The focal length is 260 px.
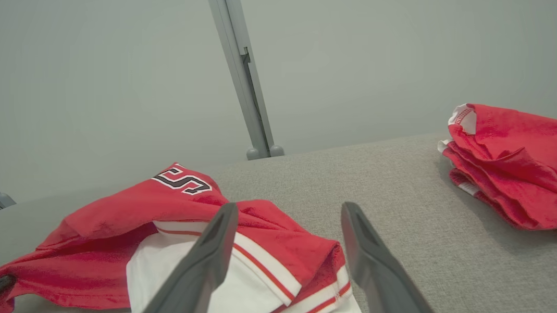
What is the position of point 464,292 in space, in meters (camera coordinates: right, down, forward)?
(0.135, 0.098, 0.171)

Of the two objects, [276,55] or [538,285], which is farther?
[276,55]

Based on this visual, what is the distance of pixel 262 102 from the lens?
713 millimetres

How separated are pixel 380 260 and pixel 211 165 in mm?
782

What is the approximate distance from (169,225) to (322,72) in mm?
553

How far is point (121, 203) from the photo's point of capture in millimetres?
226

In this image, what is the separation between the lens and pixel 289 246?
0.187m

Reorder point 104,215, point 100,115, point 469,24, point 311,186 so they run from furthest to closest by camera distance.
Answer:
point 100,115 → point 469,24 → point 311,186 → point 104,215

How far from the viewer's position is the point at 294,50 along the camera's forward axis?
25.37 inches

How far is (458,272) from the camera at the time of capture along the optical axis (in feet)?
0.608

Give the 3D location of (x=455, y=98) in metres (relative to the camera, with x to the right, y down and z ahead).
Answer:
(0.453, -0.150, 0.663)

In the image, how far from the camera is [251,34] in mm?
636

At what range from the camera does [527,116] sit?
269 mm

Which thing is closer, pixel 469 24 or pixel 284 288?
pixel 284 288

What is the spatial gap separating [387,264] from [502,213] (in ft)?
0.751

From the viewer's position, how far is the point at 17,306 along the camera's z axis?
24.0cm

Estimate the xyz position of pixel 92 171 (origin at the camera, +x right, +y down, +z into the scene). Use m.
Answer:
(-0.622, 0.049, 0.864)

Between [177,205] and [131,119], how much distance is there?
25.94 inches

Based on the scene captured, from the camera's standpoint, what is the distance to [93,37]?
0.663m

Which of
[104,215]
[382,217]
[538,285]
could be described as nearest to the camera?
[538,285]

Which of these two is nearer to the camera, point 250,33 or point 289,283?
point 289,283

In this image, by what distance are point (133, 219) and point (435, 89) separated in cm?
71.7

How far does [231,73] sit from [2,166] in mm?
892
